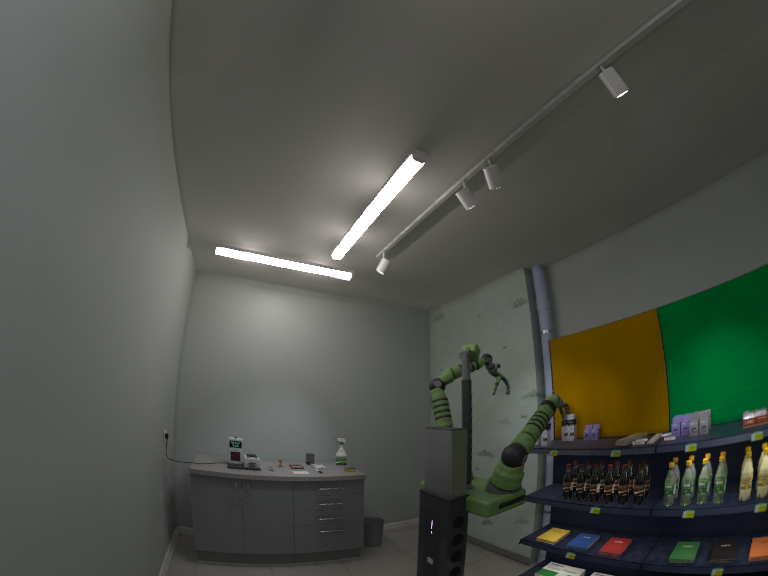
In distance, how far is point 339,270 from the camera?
262.3cm

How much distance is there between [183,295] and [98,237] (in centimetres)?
175.0

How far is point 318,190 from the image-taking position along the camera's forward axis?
5.414ft

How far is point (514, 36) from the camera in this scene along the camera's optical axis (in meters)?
0.76

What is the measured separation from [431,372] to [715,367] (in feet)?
9.45

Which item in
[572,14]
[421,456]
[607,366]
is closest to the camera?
[572,14]

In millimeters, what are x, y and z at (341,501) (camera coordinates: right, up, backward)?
(-346, -1736, -2103)

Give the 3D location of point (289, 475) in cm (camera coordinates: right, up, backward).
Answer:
(-72.5, -143.9, -201.5)

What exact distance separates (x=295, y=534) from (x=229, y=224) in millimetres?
2414

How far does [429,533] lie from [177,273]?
2305mm

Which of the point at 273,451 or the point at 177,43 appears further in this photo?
the point at 273,451

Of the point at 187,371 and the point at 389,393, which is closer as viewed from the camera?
the point at 187,371

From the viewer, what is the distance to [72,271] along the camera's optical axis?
1.905 feet

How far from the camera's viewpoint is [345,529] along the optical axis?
6.630ft

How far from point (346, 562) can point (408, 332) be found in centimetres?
252.5

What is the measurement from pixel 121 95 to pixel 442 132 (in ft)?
4.12

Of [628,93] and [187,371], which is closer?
[628,93]

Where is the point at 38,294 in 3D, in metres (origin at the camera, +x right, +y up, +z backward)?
(-0.846, -0.016, -0.420)

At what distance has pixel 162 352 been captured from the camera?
175.7 centimetres

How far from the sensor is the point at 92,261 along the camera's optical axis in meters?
0.70

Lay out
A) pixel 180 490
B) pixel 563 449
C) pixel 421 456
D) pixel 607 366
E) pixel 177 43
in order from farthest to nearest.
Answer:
pixel 421 456 → pixel 180 490 → pixel 607 366 → pixel 563 449 → pixel 177 43

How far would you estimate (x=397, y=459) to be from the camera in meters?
2.98

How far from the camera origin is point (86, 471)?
0.59 metres
